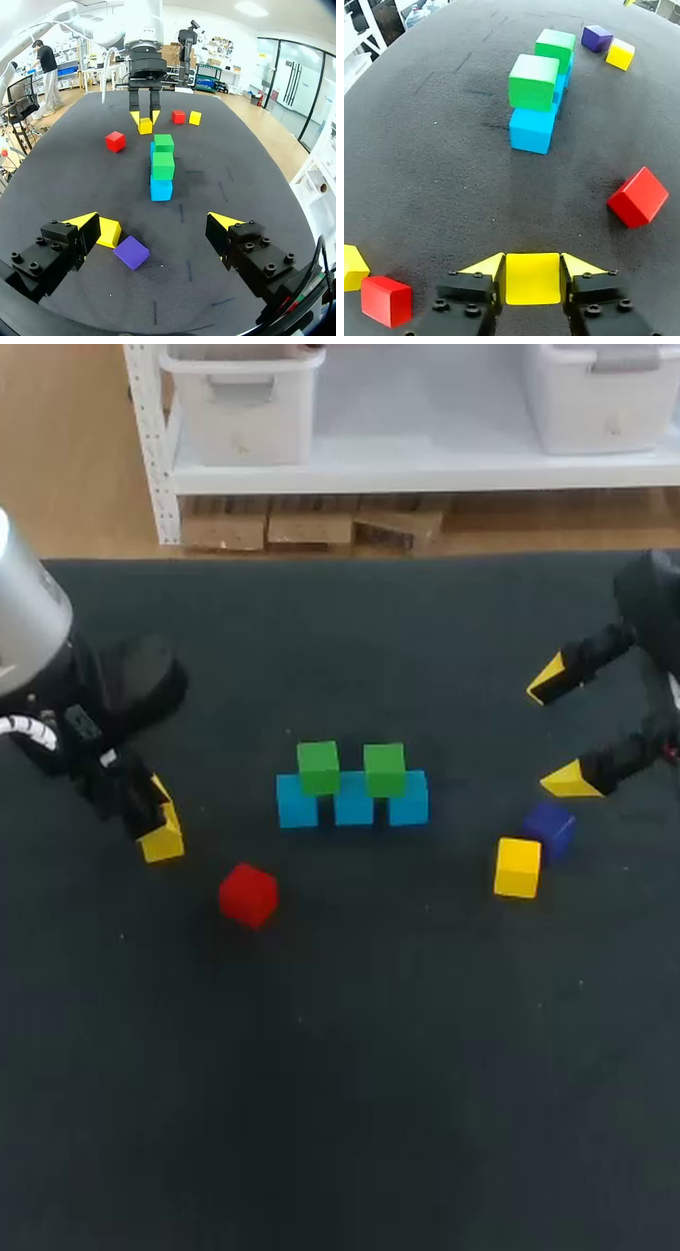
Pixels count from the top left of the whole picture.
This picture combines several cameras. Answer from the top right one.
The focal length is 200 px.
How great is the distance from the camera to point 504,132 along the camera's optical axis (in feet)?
0.558

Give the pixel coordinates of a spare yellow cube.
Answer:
(347,266)

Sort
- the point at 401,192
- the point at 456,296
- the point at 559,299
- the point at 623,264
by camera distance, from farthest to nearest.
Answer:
the point at 401,192 → the point at 623,264 → the point at 559,299 → the point at 456,296

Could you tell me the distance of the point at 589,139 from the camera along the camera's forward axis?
16.3 centimetres

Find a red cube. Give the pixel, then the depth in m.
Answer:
(385, 299), 0.090 m

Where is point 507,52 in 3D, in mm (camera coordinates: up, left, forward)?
(149, 10, 223)

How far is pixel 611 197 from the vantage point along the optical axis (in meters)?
0.135

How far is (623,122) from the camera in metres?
0.170

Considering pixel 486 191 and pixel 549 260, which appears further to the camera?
pixel 486 191

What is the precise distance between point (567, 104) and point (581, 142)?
4.4cm

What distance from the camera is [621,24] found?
28.4 centimetres

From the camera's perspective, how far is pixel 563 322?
0.103 metres

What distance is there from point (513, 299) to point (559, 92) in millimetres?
155

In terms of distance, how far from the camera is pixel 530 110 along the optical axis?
0.138 m

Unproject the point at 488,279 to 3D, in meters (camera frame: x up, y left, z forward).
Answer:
(-0.045, 0.010, 0.071)

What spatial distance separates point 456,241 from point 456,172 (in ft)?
0.180

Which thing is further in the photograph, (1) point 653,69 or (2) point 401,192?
(1) point 653,69

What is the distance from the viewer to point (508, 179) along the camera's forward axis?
0.151m

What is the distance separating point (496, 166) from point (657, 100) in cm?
21.1
